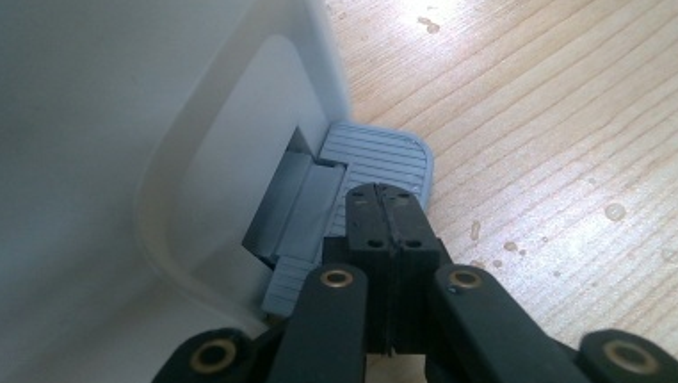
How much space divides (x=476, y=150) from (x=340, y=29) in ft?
0.33

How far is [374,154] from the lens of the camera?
129mm

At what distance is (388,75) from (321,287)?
4.84 inches

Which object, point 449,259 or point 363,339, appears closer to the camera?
point 363,339

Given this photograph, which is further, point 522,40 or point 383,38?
point 383,38

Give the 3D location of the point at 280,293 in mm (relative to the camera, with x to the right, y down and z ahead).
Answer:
(-15, 25, 96)

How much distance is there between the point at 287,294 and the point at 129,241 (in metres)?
0.04

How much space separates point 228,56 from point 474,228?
0.289ft

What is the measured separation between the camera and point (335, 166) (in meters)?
0.13

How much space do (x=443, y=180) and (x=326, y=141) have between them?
43 mm

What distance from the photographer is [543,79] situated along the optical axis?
145 millimetres

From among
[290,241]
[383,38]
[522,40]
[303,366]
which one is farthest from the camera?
[383,38]

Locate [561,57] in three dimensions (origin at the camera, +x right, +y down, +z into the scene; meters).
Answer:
(0.085, -0.051, 0.148)

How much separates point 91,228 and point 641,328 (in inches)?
4.97

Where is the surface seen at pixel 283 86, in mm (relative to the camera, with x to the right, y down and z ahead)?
(-15, -28, 104)

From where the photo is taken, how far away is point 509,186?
0.13 meters

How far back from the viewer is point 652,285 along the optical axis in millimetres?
102

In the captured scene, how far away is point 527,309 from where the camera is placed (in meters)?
0.11

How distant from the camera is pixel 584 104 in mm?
135

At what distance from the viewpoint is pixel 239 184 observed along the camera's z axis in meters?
0.10

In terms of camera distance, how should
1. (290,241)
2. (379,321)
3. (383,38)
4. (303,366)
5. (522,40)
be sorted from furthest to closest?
(383,38) > (522,40) > (290,241) > (379,321) > (303,366)

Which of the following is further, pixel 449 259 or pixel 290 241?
pixel 290 241

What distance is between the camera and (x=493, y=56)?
157mm
